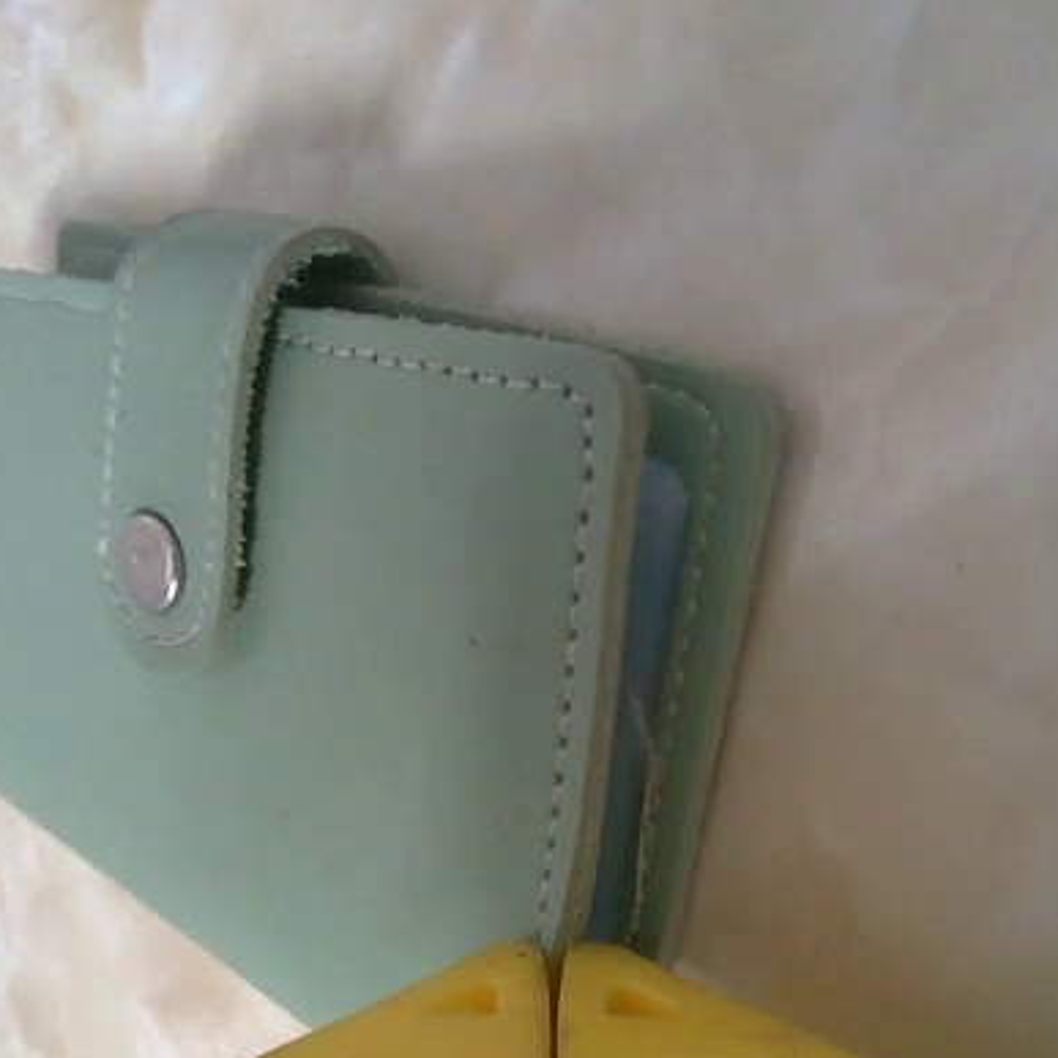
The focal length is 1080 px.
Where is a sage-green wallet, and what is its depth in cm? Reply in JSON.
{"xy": [354, 578], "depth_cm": 9.3}
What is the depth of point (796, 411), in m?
0.081
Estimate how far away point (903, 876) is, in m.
0.082
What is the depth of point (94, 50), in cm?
13.2
